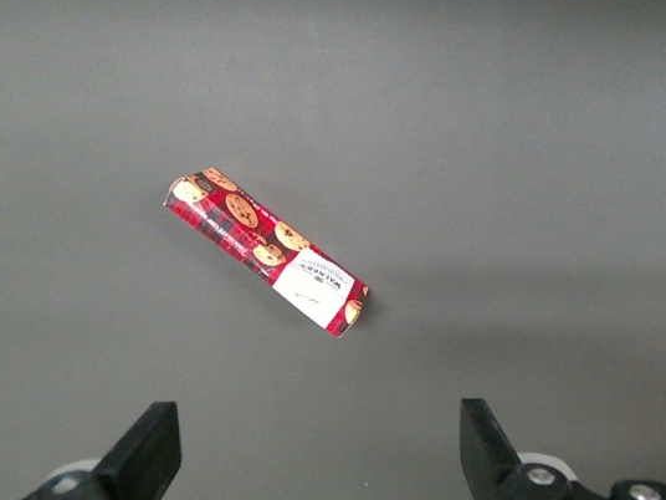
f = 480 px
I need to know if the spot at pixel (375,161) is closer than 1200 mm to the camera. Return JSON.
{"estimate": true}
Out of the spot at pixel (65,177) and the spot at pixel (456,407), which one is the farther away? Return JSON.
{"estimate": "spot at pixel (456,407)"}
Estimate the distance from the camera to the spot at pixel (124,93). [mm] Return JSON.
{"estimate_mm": 538}
